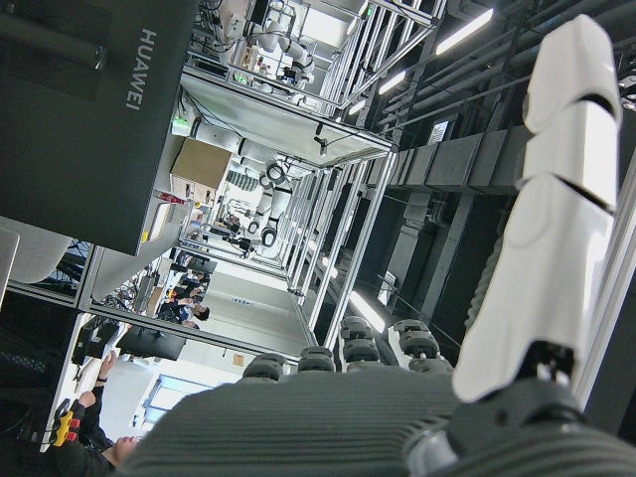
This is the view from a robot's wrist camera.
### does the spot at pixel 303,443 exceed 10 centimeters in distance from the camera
no

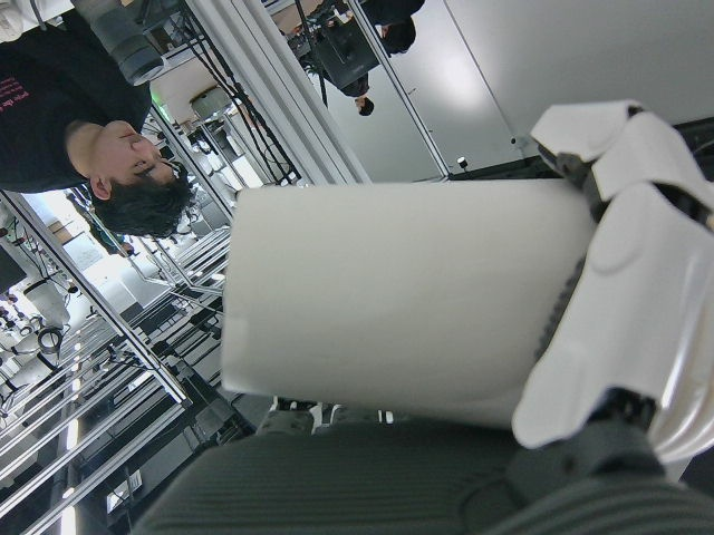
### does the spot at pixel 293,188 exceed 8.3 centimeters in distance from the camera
yes

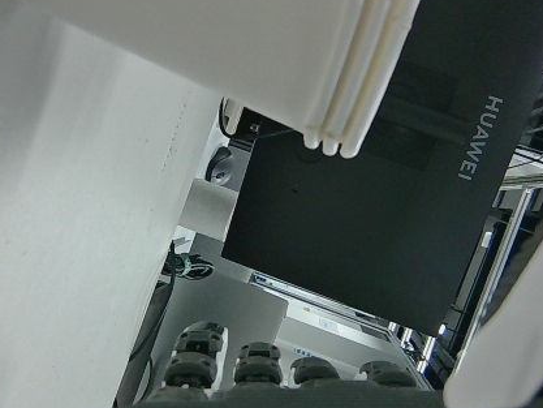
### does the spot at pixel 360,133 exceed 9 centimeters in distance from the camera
yes

